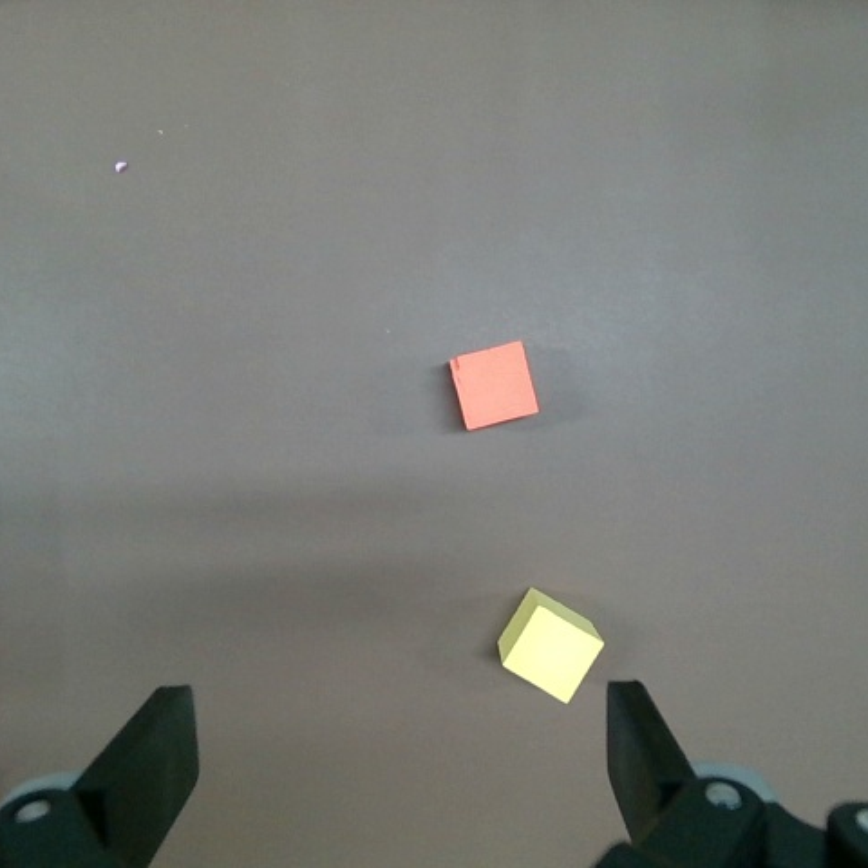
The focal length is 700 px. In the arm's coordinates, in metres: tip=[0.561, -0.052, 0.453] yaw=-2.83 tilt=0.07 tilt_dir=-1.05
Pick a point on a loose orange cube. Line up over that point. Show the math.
Loose orange cube: pixel (492, 387)
Where the gripper would land: (440, 479)
Gap right in the picture ≈ 0.044 m
Gap up in the picture ≈ 0.078 m
Picture right, in the arm's axes = (cos(yaw), sin(yaw)) = (cos(-2.83), sin(-2.83)) = (-0.952, -0.307)
Picture up, in the arm's axes = (-sin(yaw), cos(yaw)) = (0.307, -0.952)
Move = gap right × picture right + gap up × picture up = 0.044 × (-0.952, -0.307) + 0.078 × (0.307, -0.952) = (-0.018, -0.088) m
Goal = tip + move = (0.561, -0.052) + (-0.018, -0.088) = (0.543, -0.140) m
Length of the move = √((-0.018)² + (-0.088)²) = 0.090 m
Lined up before the move (within 0.02 m)? 0.090 ≥ 0.02, so no
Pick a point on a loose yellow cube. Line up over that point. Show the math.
Loose yellow cube: pixel (550, 646)
Where the gripper would land: (440, 479)
Gap right in the picture ≈ 0.090 m
Gap up in the picture ≈ -0.133 m
Picture right, in the arm's axes = (cos(yaw), sin(yaw)) = (cos(-2.83), sin(-2.83)) = (-0.952, -0.307)
Picture up, in the arm's axes = (-sin(yaw), cos(yaw)) = (0.307, -0.952)
Move = gap right × picture right + gap up × picture up = 0.090 × (-0.952, -0.307) + (-0.133) × (0.307, -0.952) = (-0.127, 0.099) m
Goal = tip + move = (0.561, -0.052) + (-0.127, 0.099) = (0.434, 0.047) m
Length of the move = √((-0.127)² + 0.099²) = 0.161 m
Lined up before the move (within 0.02 m)? 0.161 ≥ 0.02, so no
